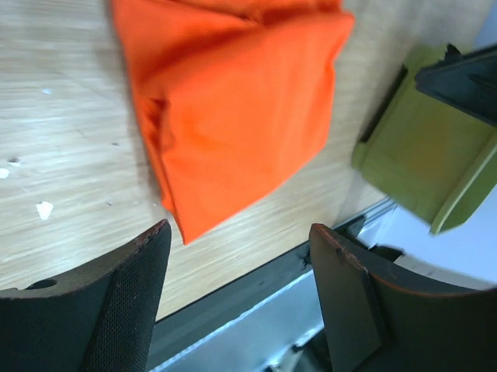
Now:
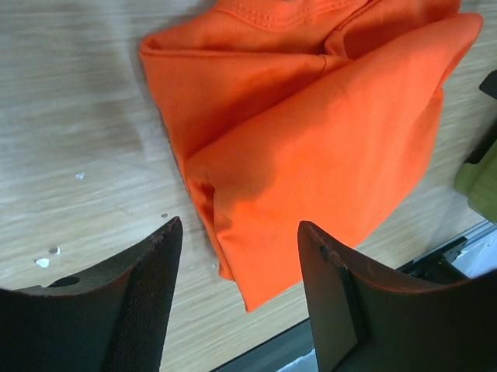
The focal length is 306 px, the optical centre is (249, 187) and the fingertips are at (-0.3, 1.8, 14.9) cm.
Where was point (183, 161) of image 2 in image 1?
[139, 89]
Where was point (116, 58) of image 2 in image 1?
out of view
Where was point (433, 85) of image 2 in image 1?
[325, 61]
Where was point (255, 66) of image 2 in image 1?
[197, 16]
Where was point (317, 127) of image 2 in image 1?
[242, 72]
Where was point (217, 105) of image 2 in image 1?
[167, 43]
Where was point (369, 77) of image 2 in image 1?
[278, 43]
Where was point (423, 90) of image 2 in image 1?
[318, 62]
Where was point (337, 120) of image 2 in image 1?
[256, 70]
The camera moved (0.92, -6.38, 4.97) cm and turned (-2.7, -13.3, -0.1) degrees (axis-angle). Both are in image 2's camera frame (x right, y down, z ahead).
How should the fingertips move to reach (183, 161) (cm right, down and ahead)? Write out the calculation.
Same point in image 1: (139, 89)
Lens distortion: small
Corrected for the turn = (139, 89) rotated by (2.7, 13.3, 0.1) degrees = (213, 78)
Shift in y = 78 - 161 = -83 px
Pixels from centre = 78 - 187 = -109 px
Depth = (focal length * move down - pixels from centre * move ahead) / shift = (306 * (-6.38) - (-109) * 4.97) / (-83) = (-1952.28 - (-541.73)) / (-83) = -1410.55 / (-83) = 17.0 cm
Right of the camera = (x - centre x) * depth / focal length = (183 - 249) * 17.0 / 306 = -3.7 cm
Down from the camera = (y - centre y) * depth / focal length = (161 - 187) * 17.0 / 306 = -1.4 cm
Offset = (right, down, depth) - fingertips = (-3.7, -1.4, 17.0) - (-0.3, 1.8, 14.9) = (-3.4, -3.2, 2.1) cm
Between the fingers? no
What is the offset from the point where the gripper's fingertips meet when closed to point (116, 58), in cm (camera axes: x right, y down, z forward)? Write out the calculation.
Same point in image 1: out of view, so can't triangulate
Depth by eye ≈ 13.7 cm
Right of the camera = (x - centre x) * depth / focal length = (116 - 249) * 13.7 / 306 = -6.0 cm
Down from the camera = (y - centre y) * depth / focal length = (58 - 187) * 13.7 / 306 = -5.8 cm
Offset = (right, down, depth) - fingertips = (-6.0, -5.8, 13.7) - (-0.3, 1.8, 14.9) = (-5.7, -7.6, -1.2) cm
Between the fingers? no
